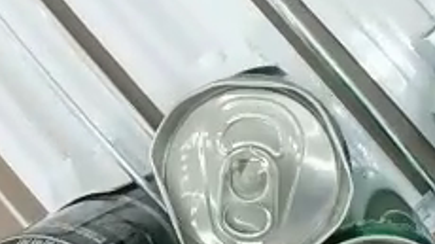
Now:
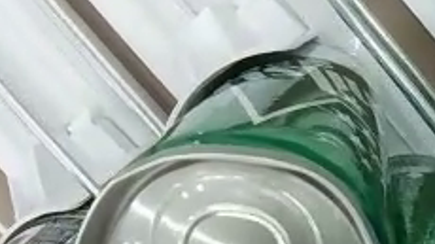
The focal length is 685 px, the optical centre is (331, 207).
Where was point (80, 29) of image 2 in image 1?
[102, 78]
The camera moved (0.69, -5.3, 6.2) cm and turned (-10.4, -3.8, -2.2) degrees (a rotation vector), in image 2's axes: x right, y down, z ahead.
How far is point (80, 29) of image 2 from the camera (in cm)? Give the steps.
Same point in image 1: (102, 78)
Lens distortion: too large to triangulate
Estimated depth ≈ 22.7 cm
